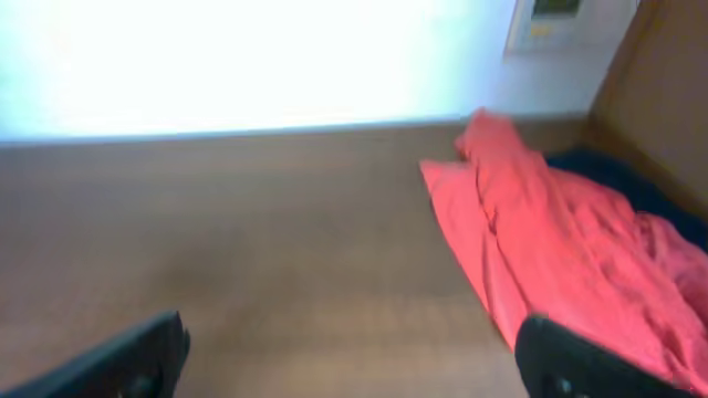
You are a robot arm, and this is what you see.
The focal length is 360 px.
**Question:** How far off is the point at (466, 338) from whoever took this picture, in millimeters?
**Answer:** 387 mm

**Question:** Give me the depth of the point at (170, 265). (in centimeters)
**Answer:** 47.4 cm

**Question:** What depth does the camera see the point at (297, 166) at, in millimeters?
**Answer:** 635 mm

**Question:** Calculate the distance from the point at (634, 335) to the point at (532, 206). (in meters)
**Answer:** 0.197 m

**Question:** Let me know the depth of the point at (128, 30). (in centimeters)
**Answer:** 60.1 cm

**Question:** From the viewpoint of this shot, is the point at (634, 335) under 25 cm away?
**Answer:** nope

